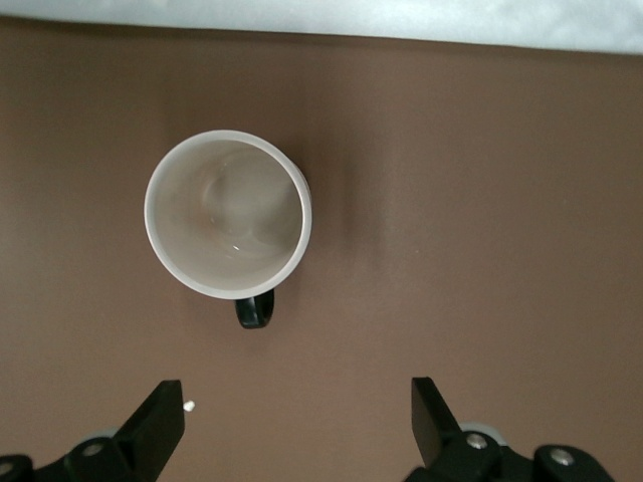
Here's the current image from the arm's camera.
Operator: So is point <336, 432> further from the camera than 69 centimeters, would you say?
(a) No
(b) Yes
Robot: (a)
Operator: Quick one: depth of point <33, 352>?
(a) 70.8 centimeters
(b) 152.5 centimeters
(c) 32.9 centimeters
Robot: (c)
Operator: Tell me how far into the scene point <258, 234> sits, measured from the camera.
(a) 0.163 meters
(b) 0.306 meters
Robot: (b)
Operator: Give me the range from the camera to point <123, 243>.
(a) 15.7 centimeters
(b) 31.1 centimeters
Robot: (b)
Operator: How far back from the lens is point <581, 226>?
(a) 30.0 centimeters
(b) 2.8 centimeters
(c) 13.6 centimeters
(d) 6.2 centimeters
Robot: (a)
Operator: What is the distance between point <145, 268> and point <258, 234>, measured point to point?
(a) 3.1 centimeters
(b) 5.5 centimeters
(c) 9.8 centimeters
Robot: (c)
